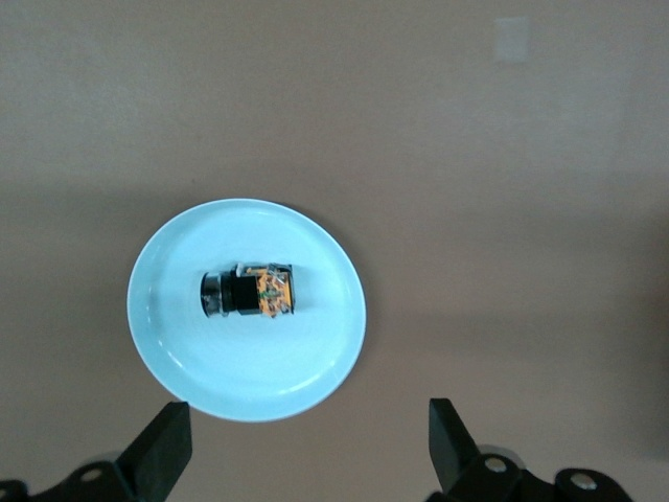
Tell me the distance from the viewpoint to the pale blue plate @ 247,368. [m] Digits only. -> 0.343
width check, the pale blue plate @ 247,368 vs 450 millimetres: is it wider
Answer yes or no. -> no
